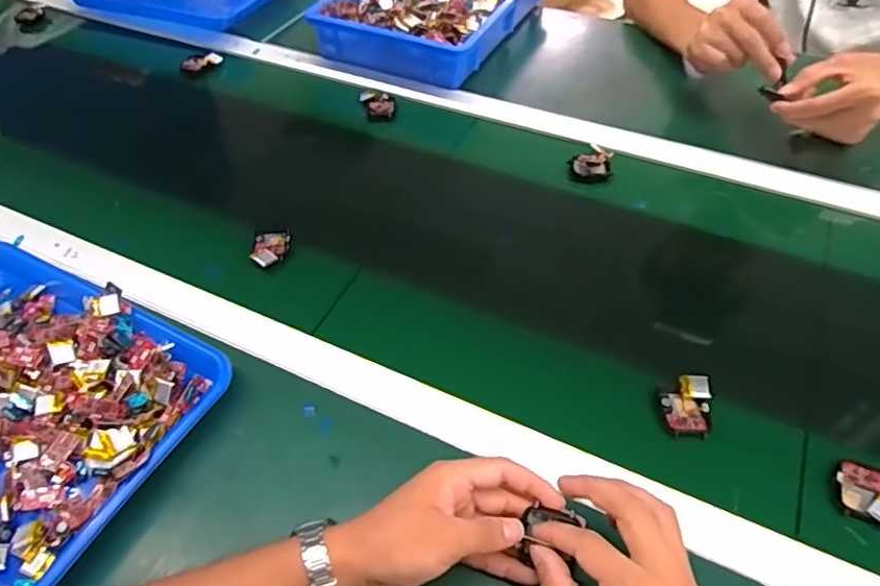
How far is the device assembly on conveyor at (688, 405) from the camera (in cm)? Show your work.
Edge pixels: (685, 373), (685, 436)
Physical size ≈ 5.0 cm
Size in the image = 436 − 373 = 63 px
Focal length ≈ 600 px
Depth = focal length × physical size / size in the image = 600 × 5.0 / 63 = 47.6 cm
